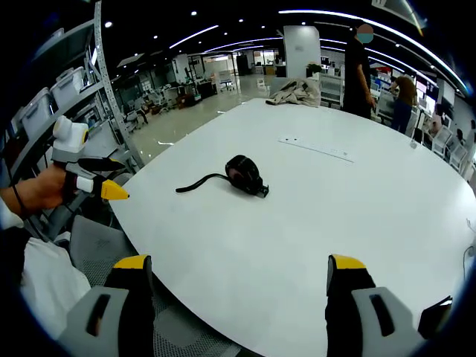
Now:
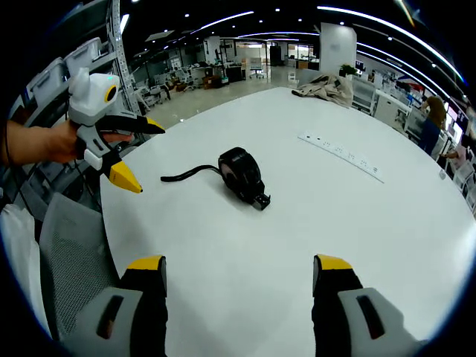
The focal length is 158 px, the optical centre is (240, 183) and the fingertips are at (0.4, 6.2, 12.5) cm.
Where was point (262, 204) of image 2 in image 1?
[264, 193]
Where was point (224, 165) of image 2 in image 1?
[232, 169]
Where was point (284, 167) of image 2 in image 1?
[273, 165]
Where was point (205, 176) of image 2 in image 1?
[214, 182]
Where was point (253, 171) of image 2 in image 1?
[254, 169]
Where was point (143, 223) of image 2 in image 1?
[167, 229]
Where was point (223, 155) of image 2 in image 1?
[229, 162]
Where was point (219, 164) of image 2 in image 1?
[226, 170]
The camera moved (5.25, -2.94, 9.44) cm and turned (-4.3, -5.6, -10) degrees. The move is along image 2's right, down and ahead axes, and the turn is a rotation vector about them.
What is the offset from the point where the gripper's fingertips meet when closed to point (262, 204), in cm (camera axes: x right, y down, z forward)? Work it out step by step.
In image 1: (264, 193)
Lens distortion: small
Corrected for the turn = (264, 193) rotated by (4.3, 5.6, 10) degrees = (279, 187)
Shift in x = 279 − 262 = 17 px
Pixels from centre = 279 − 240 = 39 px
Depth = (focal length × move right − pixels from centre × move ahead) / shift = (158 × 5.25 − 39 × 9.44) / 17 = (829.5 − 368.16) / 17 = 461.34 / 17 = 27.1 cm
Right of the camera = (x − centre x) × depth / focal length = (262 − 240) × 27.1 / 158 = 3.8 cm
Down from the camera = (y − centre y) × depth / focal length = (204 − 183) × 27.1 / 158 = 3.6 cm
Offset = (right, down, depth) − fingertips = (3.8, 3.6, 27.1) − (0.4, 6.2, 12.5) = (3.4, -2.6, 14.6) cm
Between the fingers? no
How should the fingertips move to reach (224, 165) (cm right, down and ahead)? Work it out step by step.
In image 1: (232, 169)
Lens distortion: small
Corrected for the turn = (232, 169) rotated by (4.3, 5.6, 10) degrees = (251, 157)
Shift in x = 251 − 224 = 27 px
Pixels from centre = 251 − 240 = 11 px
Depth = (focal length × move right − pixels from centre × move ahead) / shift = (158 × 5.25 − 11 × 9.44) / 27 = (829.5 − 103.84) / 27 = 725.66 / 27 = 26.9 cm
Right of the camera = (x − centre x) × depth / focal length = (224 − 240) × 26.9 / 158 = -2.7 cm
Down from the camera = (y − centre y) × depth / focal length = (165 − 183) × 26.9 / 158 = -3.1 cm
Offset = (right, down, depth) − fingertips = (-2.7, -3.1, 26.9) − (0.4, 6.2, 12.5) = (-3.1, -9.3, 14.4) cm
Between the fingers? no
